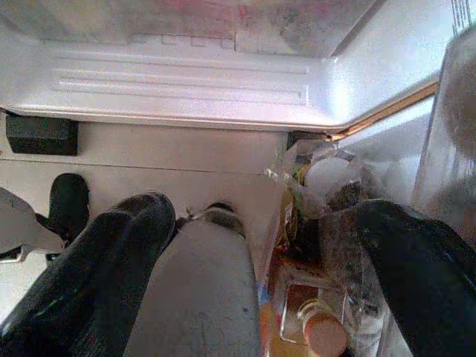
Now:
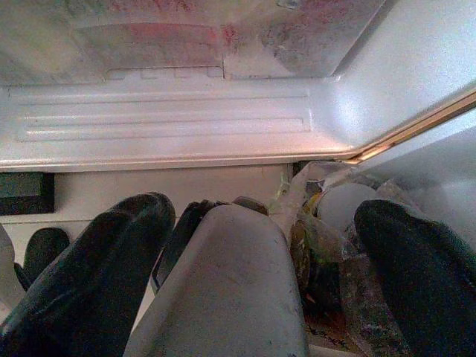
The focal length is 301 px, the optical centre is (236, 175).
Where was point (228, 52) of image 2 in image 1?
[241, 28]
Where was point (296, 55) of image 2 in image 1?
[299, 36]
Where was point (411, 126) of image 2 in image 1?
[386, 107]
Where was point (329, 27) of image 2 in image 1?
[329, 15]
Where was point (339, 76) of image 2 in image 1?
[336, 58]
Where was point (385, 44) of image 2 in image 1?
[375, 35]
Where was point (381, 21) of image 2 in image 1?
[374, 14]
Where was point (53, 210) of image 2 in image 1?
[76, 154]
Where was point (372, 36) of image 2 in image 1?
[366, 26]
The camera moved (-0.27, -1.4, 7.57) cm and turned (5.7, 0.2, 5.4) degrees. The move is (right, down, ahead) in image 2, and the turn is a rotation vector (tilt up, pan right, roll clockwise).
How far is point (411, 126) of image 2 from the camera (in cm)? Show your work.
Match in image 1: (386, 107)
Lens distortion: small
With the camera's turn undone = (386, 107) rotated by (-5.7, -0.2, -5.4) degrees = (376, 125)
Shift in x = 376 - 411 = -35 px
Pixels from centre = 376 - 236 = 140 px
Depth = (focal length * move right - pixels from centre * move ahead) / shift = (301 * (-0.27) - 140 * 7.57) / (-35) = (-81.27 - 1059.8) / (-35) = -1141.07 / (-35) = 32.6 cm
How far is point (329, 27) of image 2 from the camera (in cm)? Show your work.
Match in image 1: (329, 15)
Lens distortion: small
With the camera's turn undone = (329, 15) rotated by (-5.7, -0.2, -5.4) degrees = (310, 44)
Shift in x = 310 - 329 = -19 px
Pixels from centre = 310 - 236 = 74 px
Depth = (focal length * move right - pixels from centre * move ahead) / shift = (301 * (-0.27) - 74 * 7.57) / (-19) = (-81.27 - 560.18) / (-19) = -641.45 / (-19) = 33.8 cm
